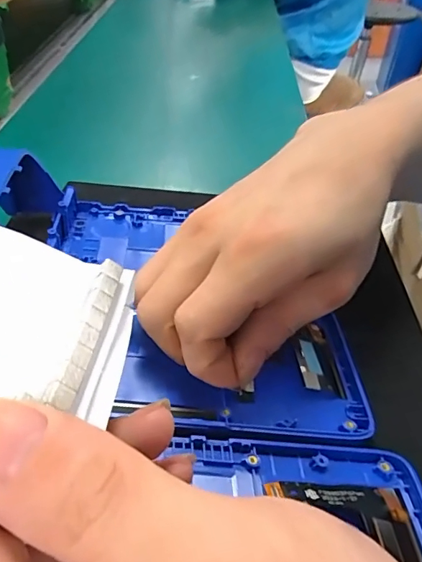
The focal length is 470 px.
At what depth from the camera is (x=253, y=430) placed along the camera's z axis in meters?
0.195

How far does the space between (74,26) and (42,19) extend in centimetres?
9.8

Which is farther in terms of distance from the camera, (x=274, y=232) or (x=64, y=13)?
(x=64, y=13)

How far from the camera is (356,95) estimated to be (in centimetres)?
138.5

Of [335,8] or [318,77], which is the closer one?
[335,8]

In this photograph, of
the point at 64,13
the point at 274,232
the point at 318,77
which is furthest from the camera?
the point at 318,77

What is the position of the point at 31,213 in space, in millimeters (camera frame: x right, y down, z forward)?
(-124, -47, 308)

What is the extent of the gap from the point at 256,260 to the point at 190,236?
0.036m

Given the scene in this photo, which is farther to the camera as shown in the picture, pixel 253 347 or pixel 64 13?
pixel 64 13

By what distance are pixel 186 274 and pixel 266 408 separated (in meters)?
0.069

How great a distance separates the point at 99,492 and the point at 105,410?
4.1 centimetres

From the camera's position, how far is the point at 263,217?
18.9 cm

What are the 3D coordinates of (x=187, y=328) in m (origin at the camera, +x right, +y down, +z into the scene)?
(-0.010, 0.019, 0.186)

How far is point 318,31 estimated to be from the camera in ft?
3.870

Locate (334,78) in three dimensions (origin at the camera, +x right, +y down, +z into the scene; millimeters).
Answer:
(317, -545, 1357)

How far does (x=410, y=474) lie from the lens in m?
0.195

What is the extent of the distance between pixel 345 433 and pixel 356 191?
0.099 m

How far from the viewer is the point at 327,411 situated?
214 millimetres

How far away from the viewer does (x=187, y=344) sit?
18.9 centimetres

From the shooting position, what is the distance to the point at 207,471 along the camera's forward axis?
0.182 m

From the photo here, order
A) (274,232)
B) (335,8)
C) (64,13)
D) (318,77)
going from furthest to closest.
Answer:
(318,77) → (335,8) → (64,13) → (274,232)

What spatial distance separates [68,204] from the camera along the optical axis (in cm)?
30.0

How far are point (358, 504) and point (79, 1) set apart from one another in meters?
0.945
